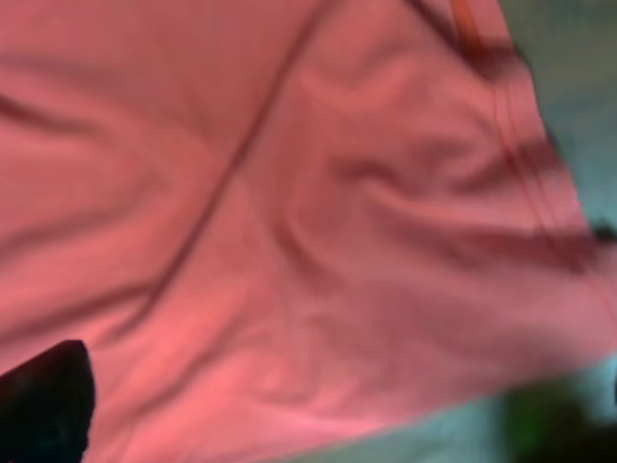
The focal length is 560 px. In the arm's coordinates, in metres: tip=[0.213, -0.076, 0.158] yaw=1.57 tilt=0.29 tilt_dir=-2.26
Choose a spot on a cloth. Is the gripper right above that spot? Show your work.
Cloth: at (175, 148)
Going straight down, the gripper lands at: (437, 166)
Gap right in the picture: about -0.131 m
Gap up in the picture: about 0.002 m
Picture right, in the arm's axes = (cos(yaw), sin(yaw)) = (cos(1.57), sin(1.57)) = (0.001, 1.000)
Picture up, in the arm's axes = (-sin(yaw), cos(yaw)) = (-1.000, 0.001)
Move = gap right * picture right + gap up * picture up = -0.131 * (0.001, 1.000) + 0.002 * (-1.000, 0.001) = (-0.002, -0.131) m
Goal = tip + move = (0.213, -0.076) + (-0.002, -0.131) = (0.211, -0.207) m
Distance to move = sqrt((-0.002)^2 + (-0.131)^2) = 0.131 m
Lined up (within 0.02 m)? 0.131 >= 0.02, so no
